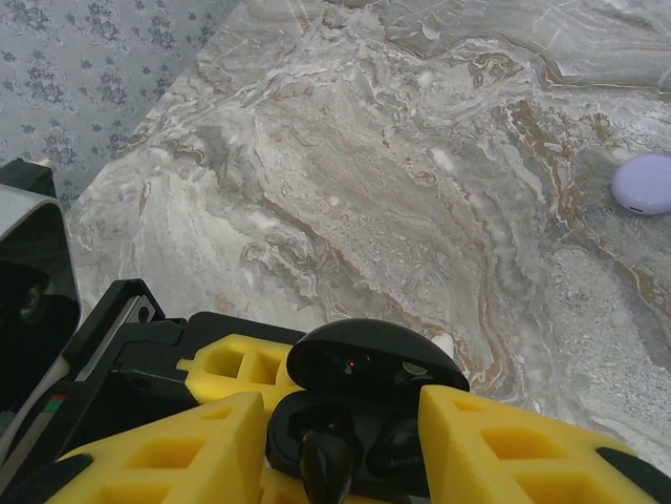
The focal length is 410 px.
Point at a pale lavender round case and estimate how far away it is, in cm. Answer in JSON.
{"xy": [645, 185], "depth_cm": 30.7}
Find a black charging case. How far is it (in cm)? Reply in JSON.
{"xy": [362, 419], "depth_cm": 10.3}
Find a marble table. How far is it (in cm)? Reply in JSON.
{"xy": [368, 158], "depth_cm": 42.9}
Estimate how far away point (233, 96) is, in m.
0.547
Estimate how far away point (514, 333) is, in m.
0.313
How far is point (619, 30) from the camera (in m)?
0.391
